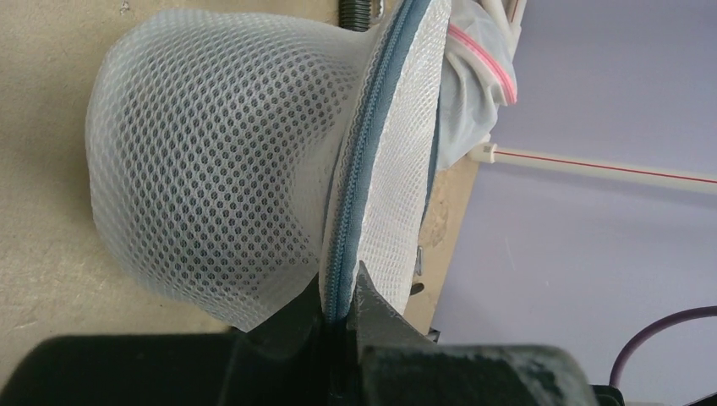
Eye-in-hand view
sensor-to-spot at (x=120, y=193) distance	14 cm
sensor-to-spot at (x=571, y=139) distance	67 cm
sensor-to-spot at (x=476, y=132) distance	40 cm
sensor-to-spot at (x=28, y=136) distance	16 cm
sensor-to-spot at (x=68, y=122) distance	17 cm
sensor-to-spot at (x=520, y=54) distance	75 cm
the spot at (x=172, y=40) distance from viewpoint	14 cm
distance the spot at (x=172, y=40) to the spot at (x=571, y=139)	70 cm
